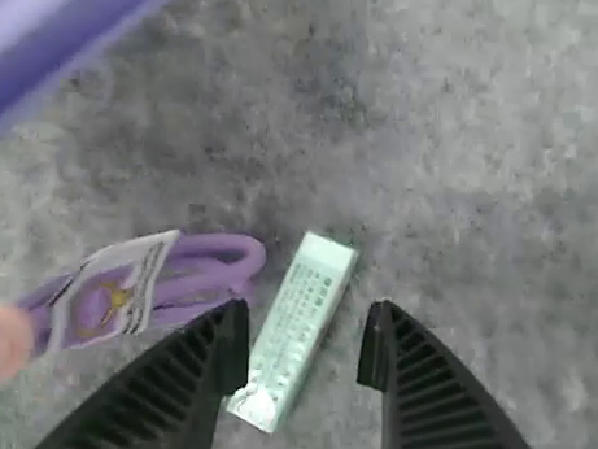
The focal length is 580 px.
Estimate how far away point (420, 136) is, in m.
0.185
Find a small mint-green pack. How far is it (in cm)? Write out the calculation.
Position in the image: (296, 328)
Opposite edges: (251, 425), (333, 240)
Apparent size = √((333 - 251)² + (425 - 240)²) = 202 px
Actual size ≈ 5.9 cm
Depth = focal length × actual size / apparent size = 580 × 5.9 / 202 = 16.9 cm
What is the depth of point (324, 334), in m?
0.181
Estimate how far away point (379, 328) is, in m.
0.123
